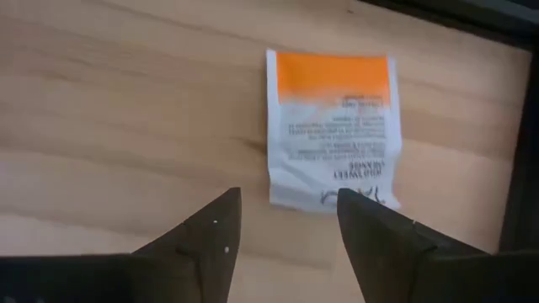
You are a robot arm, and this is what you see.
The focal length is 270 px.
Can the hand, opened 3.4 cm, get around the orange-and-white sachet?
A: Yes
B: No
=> B
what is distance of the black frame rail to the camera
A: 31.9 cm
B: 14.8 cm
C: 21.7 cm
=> B
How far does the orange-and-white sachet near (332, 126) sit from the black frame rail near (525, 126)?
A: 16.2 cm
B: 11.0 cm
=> B
